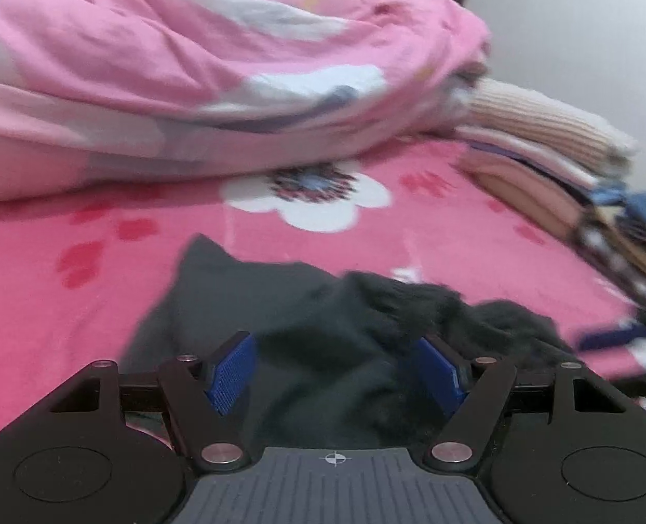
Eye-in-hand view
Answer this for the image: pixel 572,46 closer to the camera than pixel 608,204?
Nope.

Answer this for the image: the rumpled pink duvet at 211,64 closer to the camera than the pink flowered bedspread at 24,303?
Nope.

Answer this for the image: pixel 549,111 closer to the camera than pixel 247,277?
Nope.

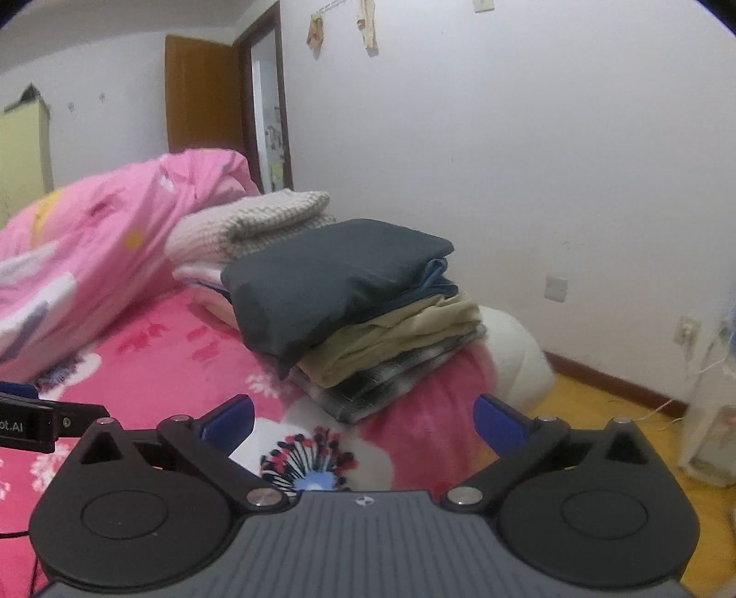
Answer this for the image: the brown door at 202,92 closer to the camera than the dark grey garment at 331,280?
Nope.

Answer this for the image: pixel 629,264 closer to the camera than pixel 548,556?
Nope.

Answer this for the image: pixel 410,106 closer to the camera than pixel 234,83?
Yep.

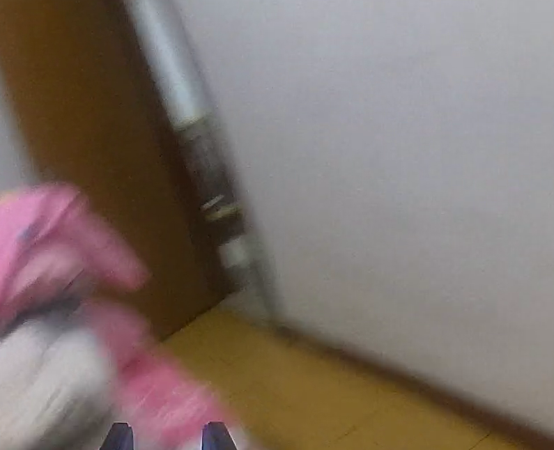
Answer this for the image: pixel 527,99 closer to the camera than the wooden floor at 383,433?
Yep.

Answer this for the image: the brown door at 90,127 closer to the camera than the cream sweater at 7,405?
Nope.

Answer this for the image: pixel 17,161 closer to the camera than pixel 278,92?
Nope.

